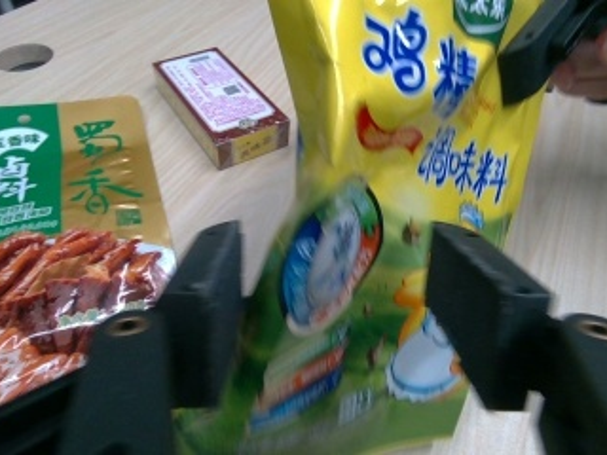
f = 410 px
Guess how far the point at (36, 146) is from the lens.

Roughly 28.8 cm from the viewpoint.

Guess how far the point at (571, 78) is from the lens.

Roughly 22.3 cm from the viewpoint.

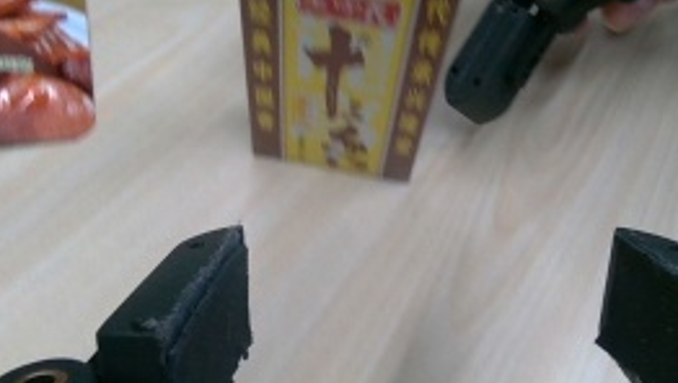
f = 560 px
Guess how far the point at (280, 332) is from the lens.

Roughly 16.9 cm from the viewpoint.

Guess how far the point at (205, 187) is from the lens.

Roughly 20.1 cm from the viewpoint.

